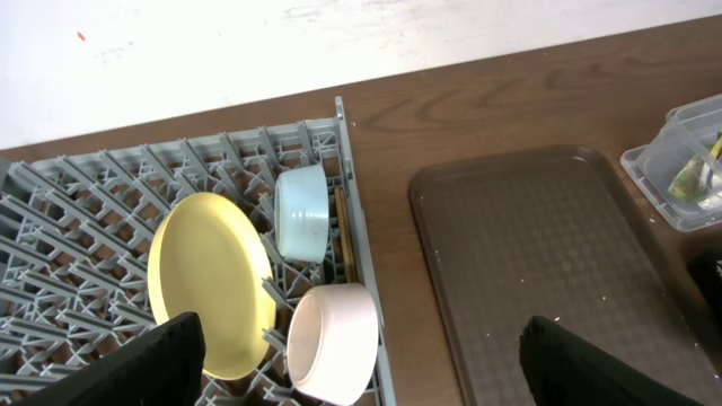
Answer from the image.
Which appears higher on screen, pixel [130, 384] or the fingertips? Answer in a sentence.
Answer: In the frame, the fingertips appear higher than pixel [130, 384].
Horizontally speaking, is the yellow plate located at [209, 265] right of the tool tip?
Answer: no
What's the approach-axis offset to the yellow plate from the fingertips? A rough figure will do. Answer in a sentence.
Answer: The approach depth from the fingertips to the yellow plate is about 243 millimeters.
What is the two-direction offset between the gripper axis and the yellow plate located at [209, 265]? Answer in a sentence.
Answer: To line the gripper up with the yellow plate located at [209, 265] in its own frame, it should move 161 millimeters to the left and 154 millimeters down.
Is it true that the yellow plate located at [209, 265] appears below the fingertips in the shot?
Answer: No.
